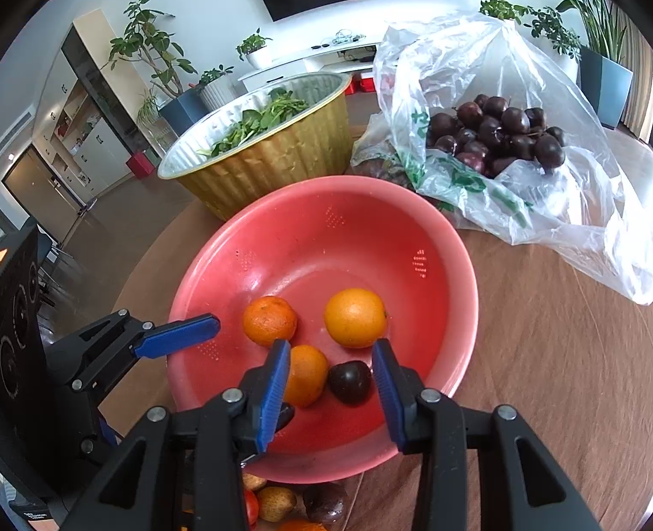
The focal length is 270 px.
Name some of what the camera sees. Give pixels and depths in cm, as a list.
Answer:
- dark plum [349, 381]: 13.6 cm
- red colander bowl [441, 255]: 13.0 cm

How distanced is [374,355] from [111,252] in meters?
2.399

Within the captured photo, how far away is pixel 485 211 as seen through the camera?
0.157 meters

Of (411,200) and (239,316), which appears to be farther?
(239,316)

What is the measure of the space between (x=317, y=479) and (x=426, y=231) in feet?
0.451

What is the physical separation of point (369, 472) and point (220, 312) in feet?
0.515

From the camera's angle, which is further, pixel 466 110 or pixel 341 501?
pixel 466 110

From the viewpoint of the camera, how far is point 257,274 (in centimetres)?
21.5

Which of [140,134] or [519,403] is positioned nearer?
[519,403]

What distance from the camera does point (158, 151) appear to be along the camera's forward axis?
2.258 m

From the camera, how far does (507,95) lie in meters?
0.198

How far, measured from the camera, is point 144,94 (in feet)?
5.553

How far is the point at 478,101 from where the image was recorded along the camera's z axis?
209 mm

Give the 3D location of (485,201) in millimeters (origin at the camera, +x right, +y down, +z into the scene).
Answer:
(110, -46, 156)

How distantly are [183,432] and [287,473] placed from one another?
0.055 meters

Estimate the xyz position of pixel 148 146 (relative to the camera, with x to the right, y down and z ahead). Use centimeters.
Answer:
(-199.6, -136.5, 225.0)

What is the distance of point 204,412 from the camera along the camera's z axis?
0.064m

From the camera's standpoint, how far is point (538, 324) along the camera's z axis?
0.136 meters
